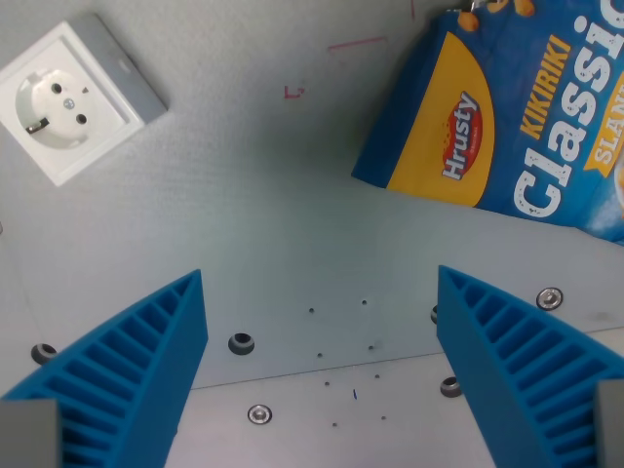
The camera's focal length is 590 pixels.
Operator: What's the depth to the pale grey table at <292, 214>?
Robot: Roughly 14.8 in.
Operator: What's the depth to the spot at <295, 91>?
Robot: Roughly 13.6 in.
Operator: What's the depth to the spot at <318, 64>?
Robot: Roughly 13.4 in.
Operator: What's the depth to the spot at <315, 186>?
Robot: Roughly 14.5 in.
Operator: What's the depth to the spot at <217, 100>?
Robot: Roughly 13.7 in.
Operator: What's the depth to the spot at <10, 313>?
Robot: Roughly 15.7 in.
